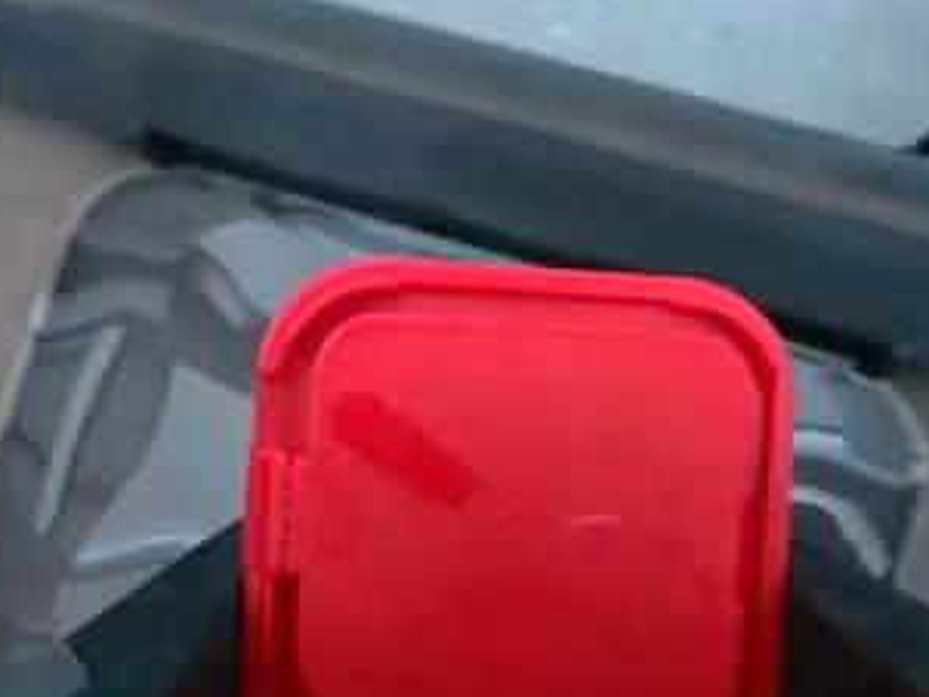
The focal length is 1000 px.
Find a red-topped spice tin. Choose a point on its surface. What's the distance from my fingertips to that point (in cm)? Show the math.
Where the fingertips would meet: pixel (497, 551), depth ≈ 10.9 cm
Red-topped spice tin: pixel (526, 550), depth ≈ 8.3 cm
Ahead = object depth − fingertip depth = 8.3 − 10.9 = -2.6 cm
Right of the fingertips ≈ 0.0 cm
Down from the fingertips ≈ -0.4 cm
Straight-line distance = √(ahead² + right² + down²) = √((-2.6)² + 0.0² + (-0.4)²) = 2.6 cm
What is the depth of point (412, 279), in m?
0.09
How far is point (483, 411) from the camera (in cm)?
8.4
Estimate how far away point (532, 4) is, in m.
1.12
